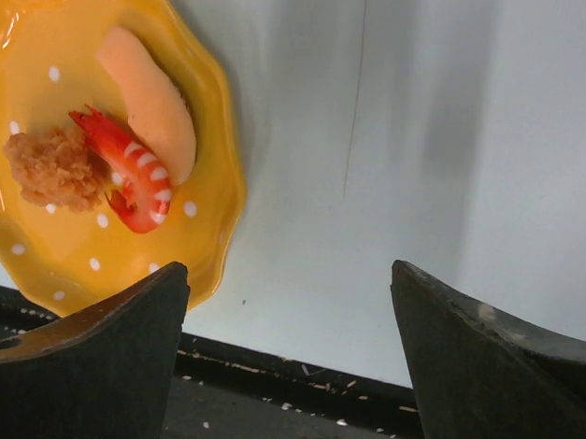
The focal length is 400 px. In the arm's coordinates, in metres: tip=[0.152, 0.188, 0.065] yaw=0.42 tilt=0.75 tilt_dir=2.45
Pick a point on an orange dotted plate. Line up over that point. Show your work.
Orange dotted plate: at (24, 70)
Spot straight below the gripper: (331, 238)
Offset right in the picture ≈ -0.174 m
Offset up in the picture ≈ 0.084 m
Picture right, in the arm's axes = (cos(yaw), sin(yaw)) = (cos(0.42), sin(0.42)) = (0.913, 0.408)
Picture up, in the arm's axes = (-sin(yaw), cos(yaw)) = (-0.408, 0.913)
Move = offset right × picture right + offset up × picture up = -0.174 × (0.913, 0.408) + 0.084 × (-0.408, 0.913) = (-0.193, 0.006) m
Goal = tip + move = (0.152, 0.188) + (-0.193, 0.006) = (-0.041, 0.194) m
Length of the move = √((-0.193)² + 0.006²) = 0.193 m
Lined up before moving (within 0.02 m)? 0.193 ≥ 0.02, so no
